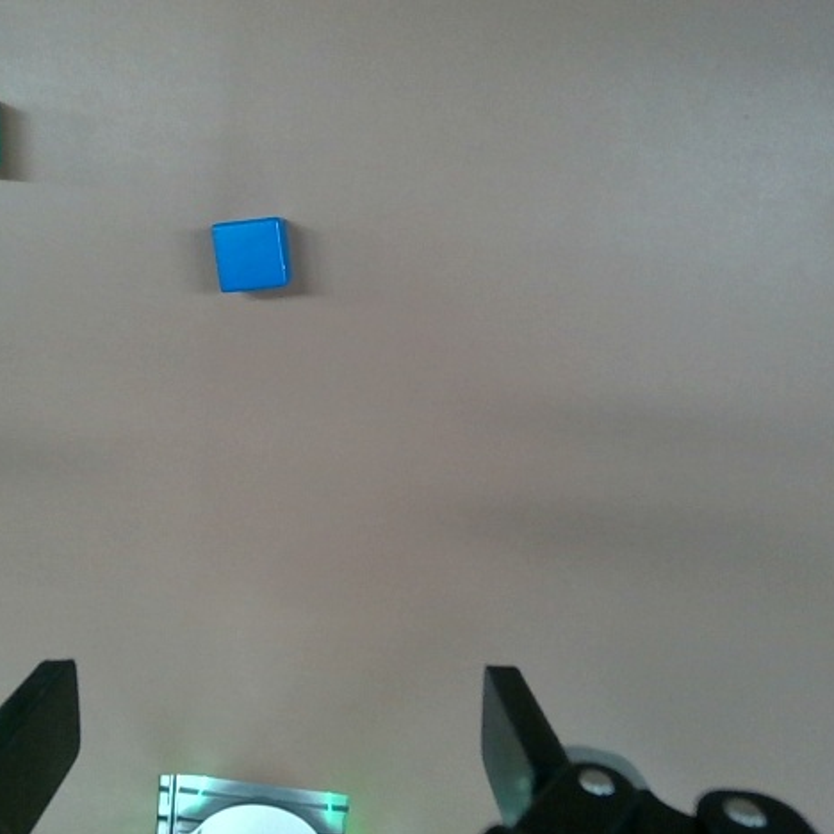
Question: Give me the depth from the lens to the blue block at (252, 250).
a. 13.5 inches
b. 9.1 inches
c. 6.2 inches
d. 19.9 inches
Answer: d

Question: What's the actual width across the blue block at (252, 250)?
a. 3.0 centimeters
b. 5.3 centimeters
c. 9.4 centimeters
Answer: b

